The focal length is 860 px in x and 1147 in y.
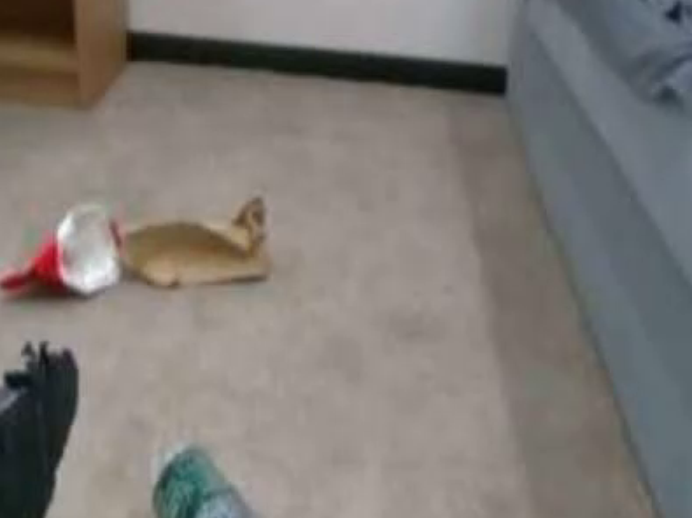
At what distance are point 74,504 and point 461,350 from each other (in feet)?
1.542

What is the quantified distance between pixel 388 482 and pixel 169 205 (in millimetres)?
604

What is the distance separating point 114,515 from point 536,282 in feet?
2.147

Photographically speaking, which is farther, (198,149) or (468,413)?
(198,149)

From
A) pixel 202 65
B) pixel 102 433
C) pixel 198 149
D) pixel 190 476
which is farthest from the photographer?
pixel 202 65

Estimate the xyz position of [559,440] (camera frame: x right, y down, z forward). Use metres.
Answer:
(0.225, 0.144, 0.881)

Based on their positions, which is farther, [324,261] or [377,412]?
[324,261]

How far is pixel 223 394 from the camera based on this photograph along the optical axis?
89.7 centimetres

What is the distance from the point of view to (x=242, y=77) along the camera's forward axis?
182.4cm

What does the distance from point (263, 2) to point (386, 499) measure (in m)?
1.239

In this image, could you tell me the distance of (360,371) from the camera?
0.959m

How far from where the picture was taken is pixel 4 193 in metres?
1.273

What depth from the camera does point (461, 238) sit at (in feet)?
4.169

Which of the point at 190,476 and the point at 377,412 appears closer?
the point at 190,476

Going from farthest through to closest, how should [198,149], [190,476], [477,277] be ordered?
[198,149] → [477,277] → [190,476]

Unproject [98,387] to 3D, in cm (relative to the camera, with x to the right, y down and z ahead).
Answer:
(-25.7, 10.3, 88.9)

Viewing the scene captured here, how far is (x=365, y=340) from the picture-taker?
1016mm

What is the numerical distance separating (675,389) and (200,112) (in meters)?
1.100

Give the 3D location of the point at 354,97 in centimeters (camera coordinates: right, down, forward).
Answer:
(2.0, -24.6, 180.4)

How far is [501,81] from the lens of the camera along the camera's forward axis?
1.891m

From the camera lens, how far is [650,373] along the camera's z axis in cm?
81.4

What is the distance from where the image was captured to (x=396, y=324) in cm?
105.4

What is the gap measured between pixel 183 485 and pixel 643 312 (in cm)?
46.3
